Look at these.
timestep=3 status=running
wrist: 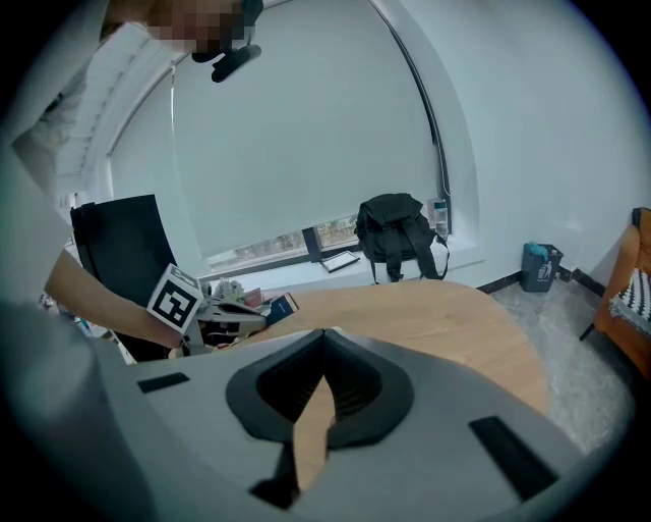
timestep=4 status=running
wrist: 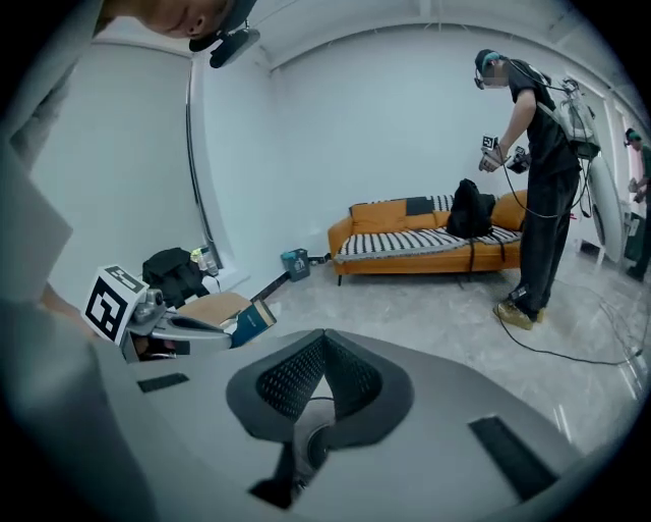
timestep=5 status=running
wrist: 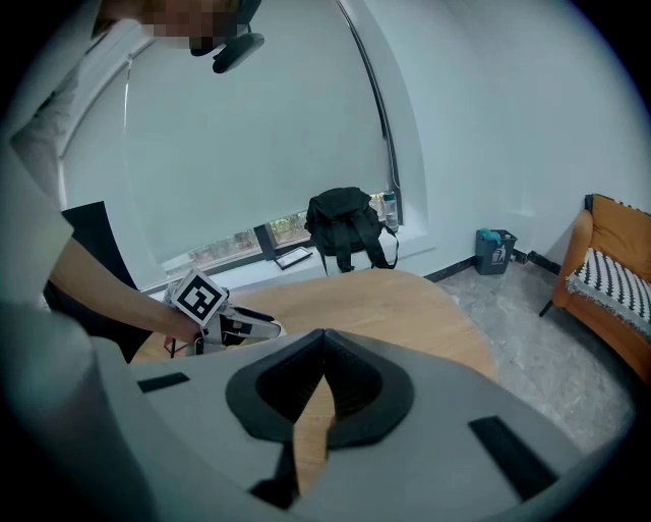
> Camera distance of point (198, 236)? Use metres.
0.771 m
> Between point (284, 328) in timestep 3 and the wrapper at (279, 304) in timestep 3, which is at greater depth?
point (284, 328) in timestep 3
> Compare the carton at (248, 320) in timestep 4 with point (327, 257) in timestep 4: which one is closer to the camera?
the carton at (248, 320) in timestep 4
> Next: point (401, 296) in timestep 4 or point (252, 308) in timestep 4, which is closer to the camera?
point (252, 308) in timestep 4
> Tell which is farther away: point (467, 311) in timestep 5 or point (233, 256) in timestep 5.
point (233, 256) in timestep 5
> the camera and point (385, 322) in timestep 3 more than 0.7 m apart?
no
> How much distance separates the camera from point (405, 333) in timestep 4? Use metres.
0.739 m
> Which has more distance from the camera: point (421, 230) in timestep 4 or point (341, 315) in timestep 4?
point (421, 230) in timestep 4
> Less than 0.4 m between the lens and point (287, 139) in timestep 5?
no
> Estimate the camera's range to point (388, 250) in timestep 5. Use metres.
0.742 m
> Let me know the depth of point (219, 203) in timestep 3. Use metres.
0.838 m
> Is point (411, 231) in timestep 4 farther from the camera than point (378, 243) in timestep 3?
yes
